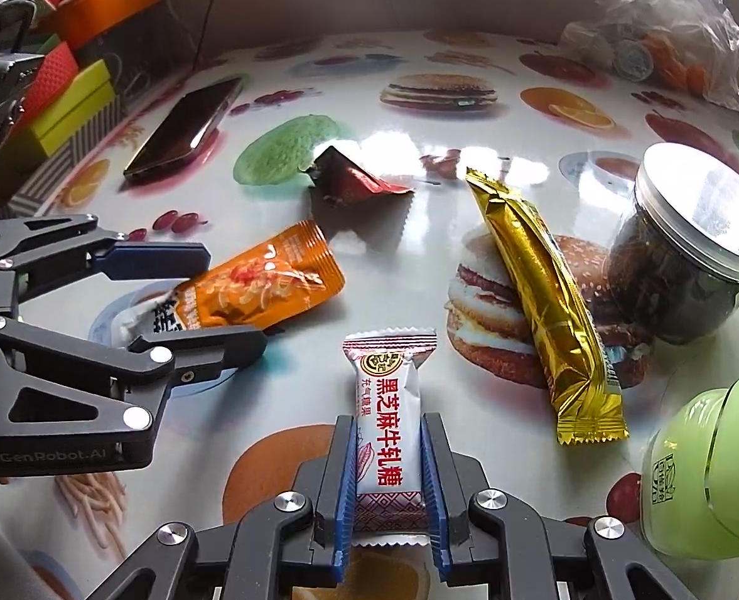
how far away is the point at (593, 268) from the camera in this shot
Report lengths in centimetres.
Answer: 15.7
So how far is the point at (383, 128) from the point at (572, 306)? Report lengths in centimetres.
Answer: 18.6
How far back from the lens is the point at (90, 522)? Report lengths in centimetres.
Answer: 11.6
